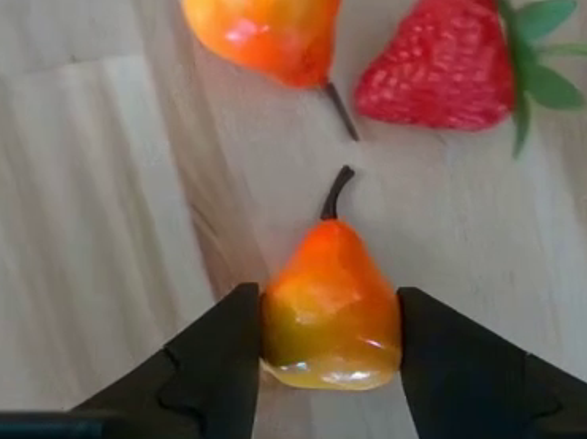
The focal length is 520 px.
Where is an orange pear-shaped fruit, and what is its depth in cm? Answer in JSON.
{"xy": [327, 308], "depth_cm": 9.2}
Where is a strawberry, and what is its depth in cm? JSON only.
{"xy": [457, 54], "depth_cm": 10.2}
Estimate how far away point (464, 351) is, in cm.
7.4
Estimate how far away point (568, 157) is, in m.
0.137
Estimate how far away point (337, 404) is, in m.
0.123
